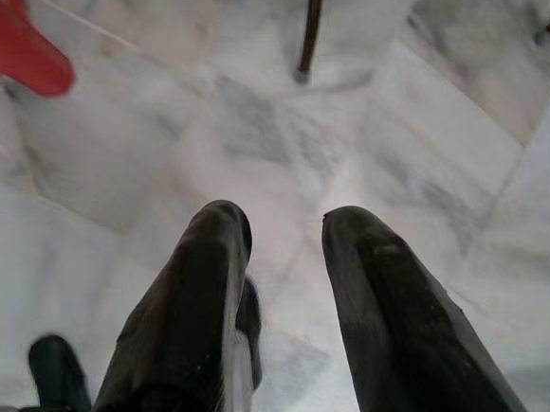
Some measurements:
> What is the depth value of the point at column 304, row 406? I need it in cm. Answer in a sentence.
From where the picture was taken, the point at column 304, row 406 is about 66 centimeters away.
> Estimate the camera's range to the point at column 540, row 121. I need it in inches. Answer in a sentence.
The point at column 540, row 121 has a depth from the camera of 28 inches.
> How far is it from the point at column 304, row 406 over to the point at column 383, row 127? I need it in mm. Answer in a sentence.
A straight line from the point at column 304, row 406 to the point at column 383, row 127 would be 511 millimeters long.
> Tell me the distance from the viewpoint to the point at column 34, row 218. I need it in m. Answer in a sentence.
The range from the camera to the point at column 34, row 218 is 0.65 meters.
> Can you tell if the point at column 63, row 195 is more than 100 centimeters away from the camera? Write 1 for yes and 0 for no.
0
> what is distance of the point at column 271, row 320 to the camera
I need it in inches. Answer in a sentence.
In this image, the depth of the point at column 271, row 320 is roughly 26 inches.
